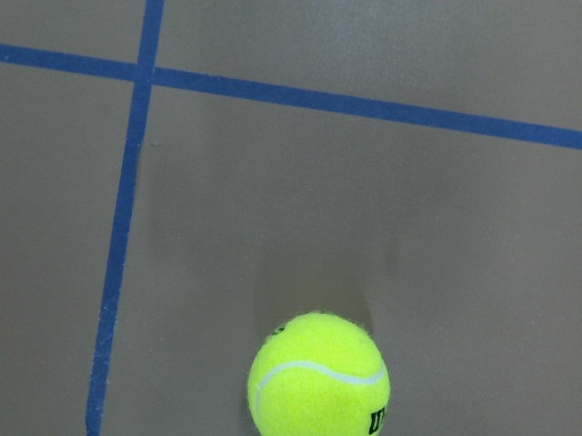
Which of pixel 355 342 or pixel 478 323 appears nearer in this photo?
pixel 355 342

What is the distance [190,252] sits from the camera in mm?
240

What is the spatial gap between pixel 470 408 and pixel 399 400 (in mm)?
41

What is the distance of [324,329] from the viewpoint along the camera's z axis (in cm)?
19.5

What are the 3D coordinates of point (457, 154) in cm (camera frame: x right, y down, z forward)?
(9.3, -3.5, 23.5)

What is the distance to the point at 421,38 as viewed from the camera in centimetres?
23.2

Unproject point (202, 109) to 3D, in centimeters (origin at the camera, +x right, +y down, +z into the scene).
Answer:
(-5.0, -6.0, 23.6)

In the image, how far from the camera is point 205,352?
24.3 cm

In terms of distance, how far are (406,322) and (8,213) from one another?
0.779ft

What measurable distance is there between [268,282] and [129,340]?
3.46 inches

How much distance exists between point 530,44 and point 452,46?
4.3cm

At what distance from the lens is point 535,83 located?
23.2cm

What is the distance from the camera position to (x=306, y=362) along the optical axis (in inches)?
7.17

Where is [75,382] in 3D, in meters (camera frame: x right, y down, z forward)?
(-0.127, 0.098, 0.246)

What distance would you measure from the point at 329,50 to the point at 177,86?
8.7cm

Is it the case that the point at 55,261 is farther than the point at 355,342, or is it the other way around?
the point at 55,261

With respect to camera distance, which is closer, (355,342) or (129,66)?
(355,342)

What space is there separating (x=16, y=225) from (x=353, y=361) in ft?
0.666

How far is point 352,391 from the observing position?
179mm

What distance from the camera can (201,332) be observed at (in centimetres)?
24.3

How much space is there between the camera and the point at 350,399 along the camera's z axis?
0.585ft
